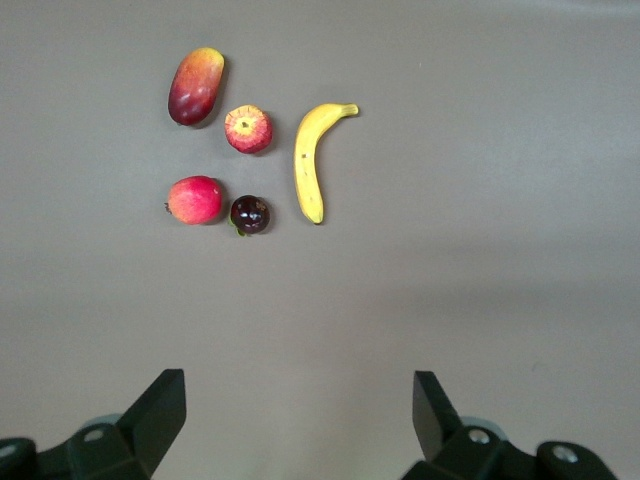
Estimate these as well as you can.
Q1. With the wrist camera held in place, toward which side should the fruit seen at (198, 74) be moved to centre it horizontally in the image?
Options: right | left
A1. right

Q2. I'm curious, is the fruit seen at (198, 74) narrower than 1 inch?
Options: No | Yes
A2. No

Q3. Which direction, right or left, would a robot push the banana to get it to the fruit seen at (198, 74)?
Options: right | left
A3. left

